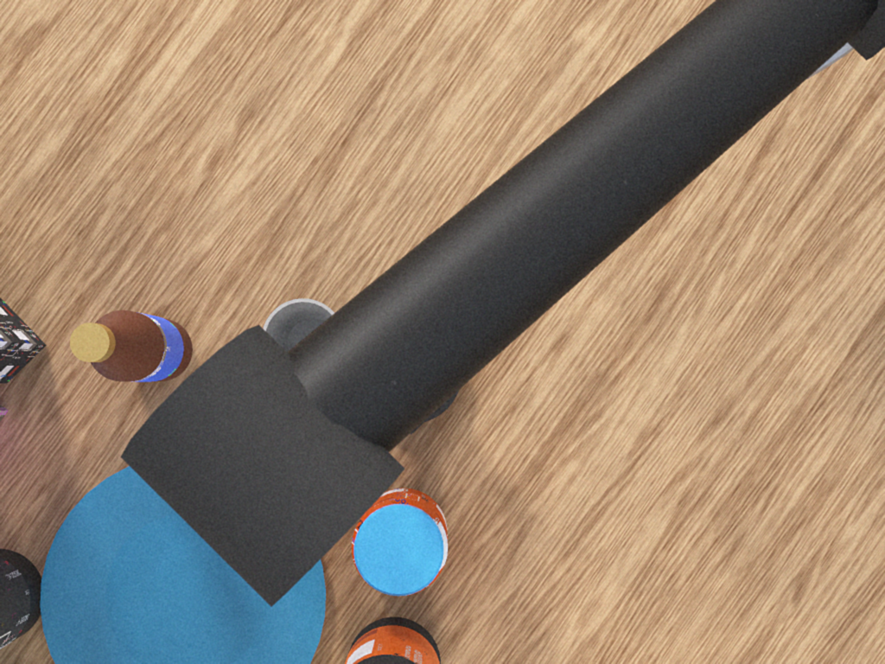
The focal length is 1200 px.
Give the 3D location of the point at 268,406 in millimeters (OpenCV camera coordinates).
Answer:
(-62, 27, 427)

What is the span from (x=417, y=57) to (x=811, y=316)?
451 millimetres

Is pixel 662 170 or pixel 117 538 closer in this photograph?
pixel 662 170

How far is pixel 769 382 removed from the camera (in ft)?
3.741

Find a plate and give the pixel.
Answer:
[162, 590]

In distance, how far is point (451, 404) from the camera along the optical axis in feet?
3.739

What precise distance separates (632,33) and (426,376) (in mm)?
784

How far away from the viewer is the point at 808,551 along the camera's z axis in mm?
1134

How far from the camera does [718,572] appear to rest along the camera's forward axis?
3.717ft

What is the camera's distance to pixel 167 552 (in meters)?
1.130

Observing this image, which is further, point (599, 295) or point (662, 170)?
point (599, 295)

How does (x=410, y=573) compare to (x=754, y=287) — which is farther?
(x=754, y=287)

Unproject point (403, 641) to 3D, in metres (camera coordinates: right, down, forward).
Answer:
(-0.034, 0.266, 1.030)

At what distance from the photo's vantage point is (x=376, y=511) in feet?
3.304

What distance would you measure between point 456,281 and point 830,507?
0.785 m

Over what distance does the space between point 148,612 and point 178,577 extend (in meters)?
0.043

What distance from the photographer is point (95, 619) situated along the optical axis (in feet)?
3.689

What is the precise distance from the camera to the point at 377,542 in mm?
1004
